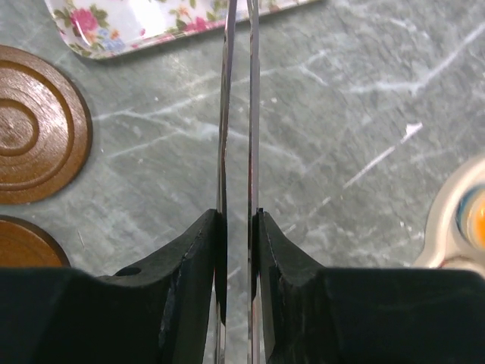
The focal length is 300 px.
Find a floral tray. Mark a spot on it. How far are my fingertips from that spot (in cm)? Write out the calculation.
Where the fingertips would meet: at (237, 217), depth ≈ 14.9 cm
Floral tray: at (98, 28), depth ≈ 21.6 cm
Ahead = object depth - fingertip depth = 21.6 - 14.9 = 6.7 cm
Right of the fingertips ≈ -10.4 cm
Down from the fingertips ≈ -13.0 cm
Total distance = sqrt(ahead^2 + right^2 + down^2) = sqrt(6.7^2 + (-10.4)^2 + (-13.0)^2) = 17.9 cm
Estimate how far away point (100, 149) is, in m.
0.230
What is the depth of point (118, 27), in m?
0.218
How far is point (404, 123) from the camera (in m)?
0.276
